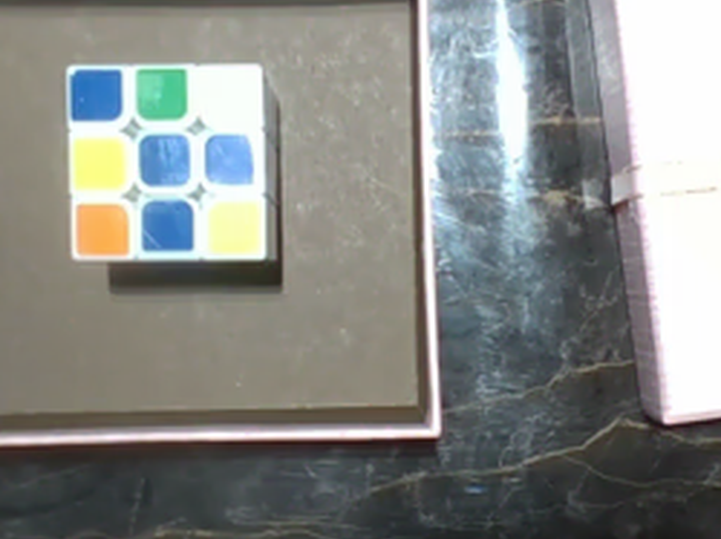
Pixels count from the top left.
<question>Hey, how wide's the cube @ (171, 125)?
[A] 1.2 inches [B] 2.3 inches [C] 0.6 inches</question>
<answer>[B]</answer>
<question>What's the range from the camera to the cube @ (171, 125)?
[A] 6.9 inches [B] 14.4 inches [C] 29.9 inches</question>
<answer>[B]</answer>
